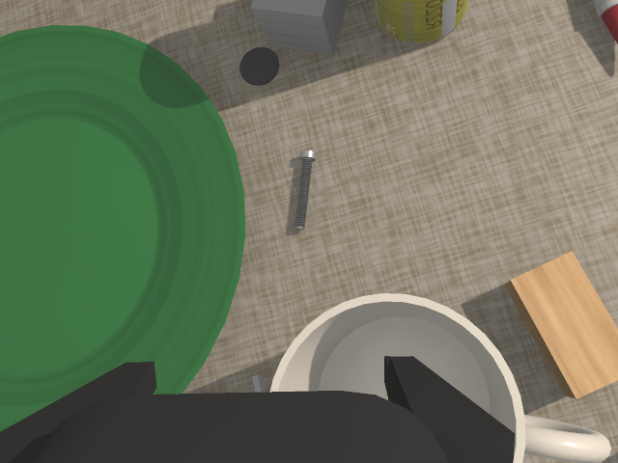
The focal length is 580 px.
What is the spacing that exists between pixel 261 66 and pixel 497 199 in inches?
6.17

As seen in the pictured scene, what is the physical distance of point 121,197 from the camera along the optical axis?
1.123ft

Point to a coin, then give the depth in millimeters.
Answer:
[259,66], 344 millimeters

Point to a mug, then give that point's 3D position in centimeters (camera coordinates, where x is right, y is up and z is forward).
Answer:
[369,336], at (3.1, -5.4, 29.7)

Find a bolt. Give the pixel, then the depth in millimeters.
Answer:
(304, 187), 318 millimeters

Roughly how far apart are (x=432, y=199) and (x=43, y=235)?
0.228m

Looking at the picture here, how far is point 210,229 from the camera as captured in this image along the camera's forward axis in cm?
31.7

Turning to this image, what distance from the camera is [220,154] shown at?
0.322 metres

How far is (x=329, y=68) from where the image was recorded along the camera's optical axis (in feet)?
1.107

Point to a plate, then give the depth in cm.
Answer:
(59, 230), 34.6 cm

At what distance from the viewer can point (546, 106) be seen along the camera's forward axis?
0.308m

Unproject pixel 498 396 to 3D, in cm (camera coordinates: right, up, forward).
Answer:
(7.8, -6.8, 23.8)

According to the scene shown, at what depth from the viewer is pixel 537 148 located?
304mm

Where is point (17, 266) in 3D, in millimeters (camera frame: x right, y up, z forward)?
(-173, -21, 346)

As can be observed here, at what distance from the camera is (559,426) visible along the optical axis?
9.66 inches

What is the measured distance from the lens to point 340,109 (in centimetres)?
33.1

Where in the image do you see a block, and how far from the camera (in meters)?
[572, 327], 0.262 meters

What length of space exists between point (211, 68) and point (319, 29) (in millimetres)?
76

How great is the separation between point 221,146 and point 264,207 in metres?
0.042

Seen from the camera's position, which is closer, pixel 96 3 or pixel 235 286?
pixel 235 286
